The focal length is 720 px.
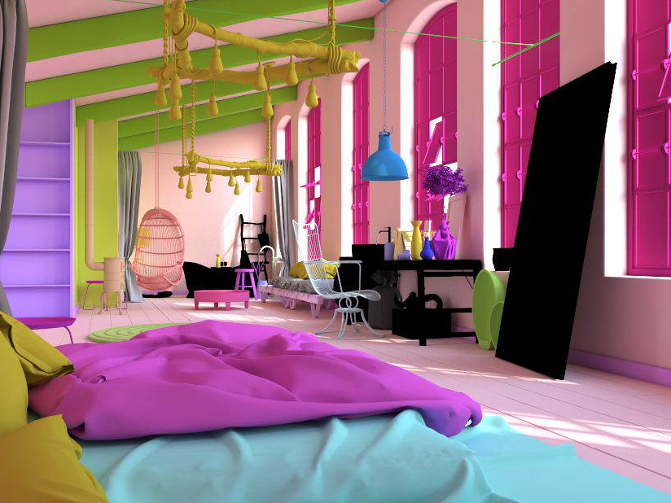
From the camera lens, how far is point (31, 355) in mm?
2913

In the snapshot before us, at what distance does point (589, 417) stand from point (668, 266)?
5.82 feet

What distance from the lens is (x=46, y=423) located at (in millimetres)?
2097

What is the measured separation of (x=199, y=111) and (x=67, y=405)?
11390mm

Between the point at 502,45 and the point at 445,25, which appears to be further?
the point at 445,25

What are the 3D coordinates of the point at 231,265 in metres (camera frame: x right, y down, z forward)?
(-2.26, 0.31, 15.60)

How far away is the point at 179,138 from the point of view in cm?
1511

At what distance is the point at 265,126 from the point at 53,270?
7.29 m

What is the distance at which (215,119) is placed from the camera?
50.3ft

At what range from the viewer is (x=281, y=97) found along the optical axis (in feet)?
44.9

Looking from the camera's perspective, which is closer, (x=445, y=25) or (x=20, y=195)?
(x=445, y=25)

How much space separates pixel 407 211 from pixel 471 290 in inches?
80.1

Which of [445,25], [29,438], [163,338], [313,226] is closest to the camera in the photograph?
[29,438]

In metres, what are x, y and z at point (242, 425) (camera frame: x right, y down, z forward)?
(-0.32, 0.60, 2.50)

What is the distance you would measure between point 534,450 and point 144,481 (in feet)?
5.49

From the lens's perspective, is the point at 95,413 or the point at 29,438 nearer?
the point at 29,438

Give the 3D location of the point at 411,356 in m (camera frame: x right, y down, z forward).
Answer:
(0.65, 0.89, 6.18)

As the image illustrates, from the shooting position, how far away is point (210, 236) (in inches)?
609

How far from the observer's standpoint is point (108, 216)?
11.7 metres

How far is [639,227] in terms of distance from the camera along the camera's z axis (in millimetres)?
5398

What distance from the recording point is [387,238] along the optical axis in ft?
31.1

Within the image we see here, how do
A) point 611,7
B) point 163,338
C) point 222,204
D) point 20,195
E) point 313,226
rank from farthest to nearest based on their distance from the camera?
1. point 222,204
2. point 313,226
3. point 20,195
4. point 611,7
5. point 163,338

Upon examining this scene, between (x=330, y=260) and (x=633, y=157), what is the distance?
6.85 meters
